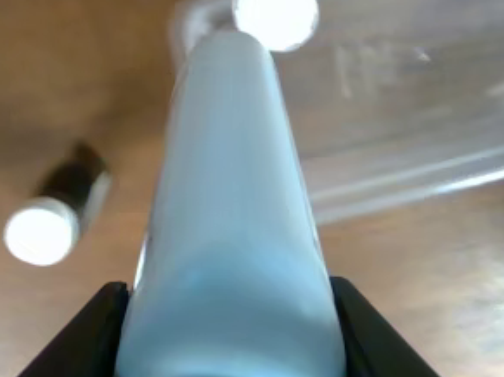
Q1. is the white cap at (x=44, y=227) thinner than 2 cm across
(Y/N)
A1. N

